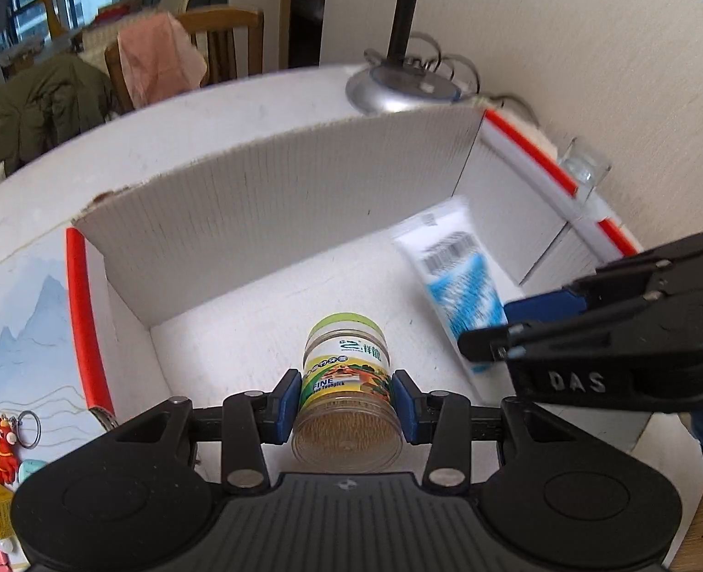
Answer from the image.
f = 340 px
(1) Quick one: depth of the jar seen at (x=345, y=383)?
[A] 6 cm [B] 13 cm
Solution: [B]
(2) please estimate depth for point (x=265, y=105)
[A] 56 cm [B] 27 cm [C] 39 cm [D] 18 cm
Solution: [C]
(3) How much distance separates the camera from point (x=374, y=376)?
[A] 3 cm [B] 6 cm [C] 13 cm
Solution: [C]
